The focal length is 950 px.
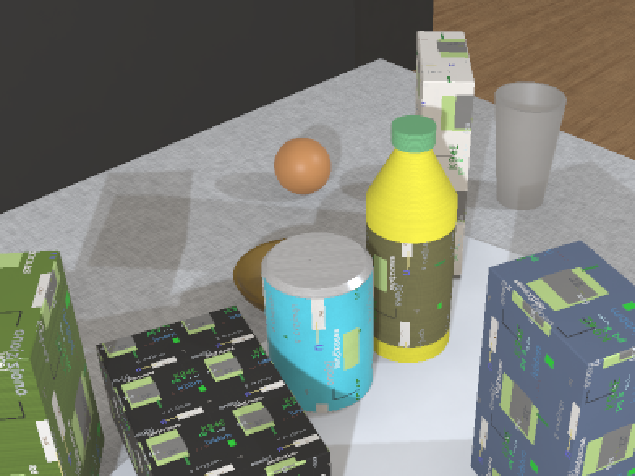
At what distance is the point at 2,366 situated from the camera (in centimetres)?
50.0

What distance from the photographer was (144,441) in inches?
22.57

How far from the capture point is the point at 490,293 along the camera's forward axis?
0.542 metres

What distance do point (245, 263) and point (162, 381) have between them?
0.191 m

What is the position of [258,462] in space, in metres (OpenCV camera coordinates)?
(-0.034, 0.130, 0.554)

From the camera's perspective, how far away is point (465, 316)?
0.762 meters

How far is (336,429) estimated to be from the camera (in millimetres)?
662

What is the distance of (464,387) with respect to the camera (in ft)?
2.271

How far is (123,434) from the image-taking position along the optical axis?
0.640 m

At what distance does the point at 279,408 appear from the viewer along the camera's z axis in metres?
0.591

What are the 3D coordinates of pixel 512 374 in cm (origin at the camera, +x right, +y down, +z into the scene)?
(11.2, 7.9, 53.9)

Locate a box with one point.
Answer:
[571,397]
